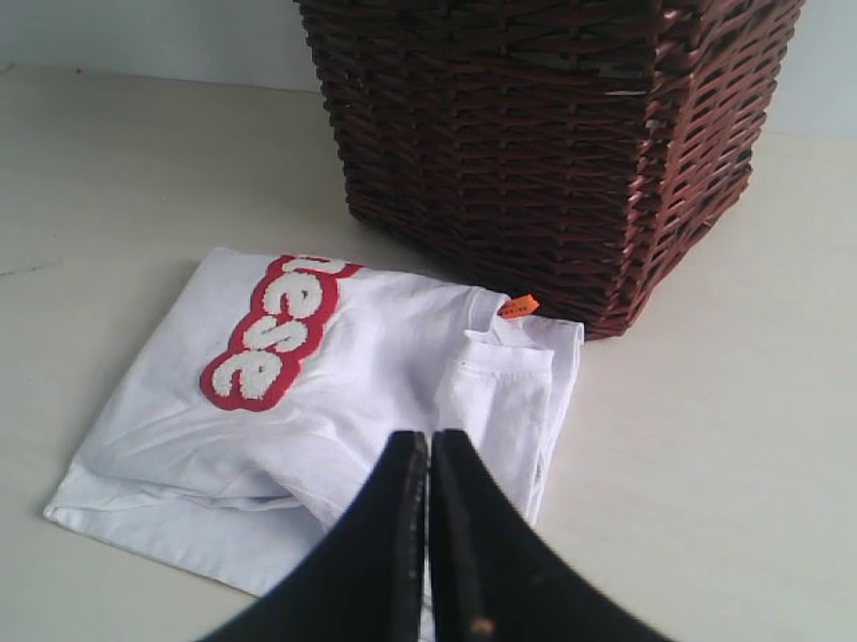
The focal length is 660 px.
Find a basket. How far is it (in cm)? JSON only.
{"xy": [555, 146], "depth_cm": 37.6}
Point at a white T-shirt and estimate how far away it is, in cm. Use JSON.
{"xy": [255, 413], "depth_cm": 41.2}
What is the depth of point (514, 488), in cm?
37.7
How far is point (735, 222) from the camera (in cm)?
54.1
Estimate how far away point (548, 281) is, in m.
0.465
